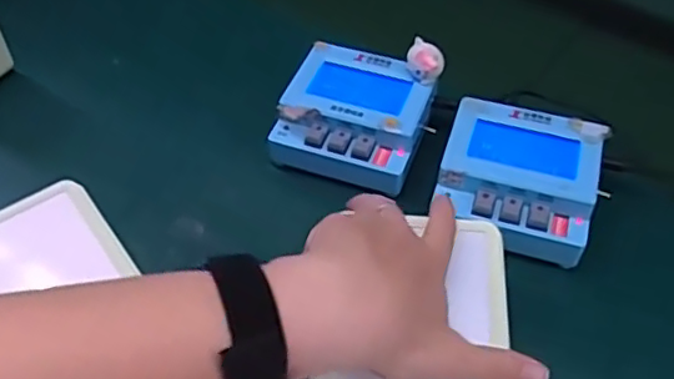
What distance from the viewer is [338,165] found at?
50.1 cm

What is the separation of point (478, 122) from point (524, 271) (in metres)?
0.109

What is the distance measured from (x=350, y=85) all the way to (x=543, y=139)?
145mm

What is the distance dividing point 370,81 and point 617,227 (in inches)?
7.98

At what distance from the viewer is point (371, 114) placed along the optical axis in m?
0.495

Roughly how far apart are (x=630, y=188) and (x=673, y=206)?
28 mm

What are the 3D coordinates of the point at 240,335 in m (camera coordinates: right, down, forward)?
(-0.042, 0.064, 0.301)

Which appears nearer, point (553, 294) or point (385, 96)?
point (553, 294)

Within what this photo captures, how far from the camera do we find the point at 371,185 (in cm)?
49.1

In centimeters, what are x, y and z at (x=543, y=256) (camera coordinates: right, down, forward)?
(13.4, 4.3, 45.1)

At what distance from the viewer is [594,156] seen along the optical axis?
0.468 m

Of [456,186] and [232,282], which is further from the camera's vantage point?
[456,186]

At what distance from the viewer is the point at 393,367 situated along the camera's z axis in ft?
1.002

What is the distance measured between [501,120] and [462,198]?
7.0 centimetres

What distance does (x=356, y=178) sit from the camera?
494 mm

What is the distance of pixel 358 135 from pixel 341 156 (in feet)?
0.065

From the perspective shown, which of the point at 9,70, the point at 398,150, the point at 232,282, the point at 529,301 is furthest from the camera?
the point at 9,70

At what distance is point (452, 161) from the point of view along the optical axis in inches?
18.23

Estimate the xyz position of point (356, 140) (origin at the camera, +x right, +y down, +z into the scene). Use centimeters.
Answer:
(1.4, -3.5, 49.6)

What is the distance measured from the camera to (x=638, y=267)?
1.458 ft

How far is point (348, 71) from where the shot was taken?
1.739ft

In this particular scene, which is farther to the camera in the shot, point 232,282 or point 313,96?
point 313,96

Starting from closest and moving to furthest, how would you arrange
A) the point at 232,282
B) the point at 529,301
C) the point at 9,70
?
1. the point at 232,282
2. the point at 529,301
3. the point at 9,70
